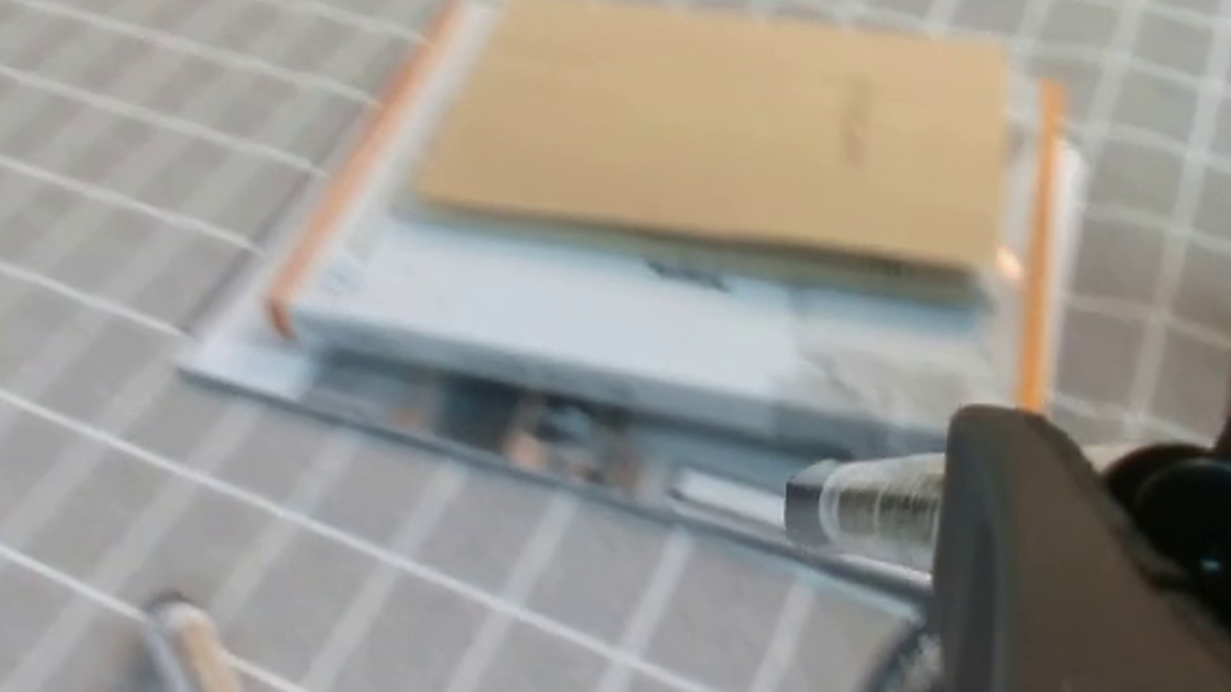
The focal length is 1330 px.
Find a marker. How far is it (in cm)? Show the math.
Position in the image: (190, 655)
Opposite edges: (166, 685), (228, 657)
Span in the image = √((228 - 166)² + (685 - 657)²) = 68 px
Real span ≈ 1.9 cm
Depth = focal length · real span / span in the image = 1330 · 1.9 / 68 = 37.2 cm
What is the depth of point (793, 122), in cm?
50.3
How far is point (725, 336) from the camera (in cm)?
44.3
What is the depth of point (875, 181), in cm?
47.4
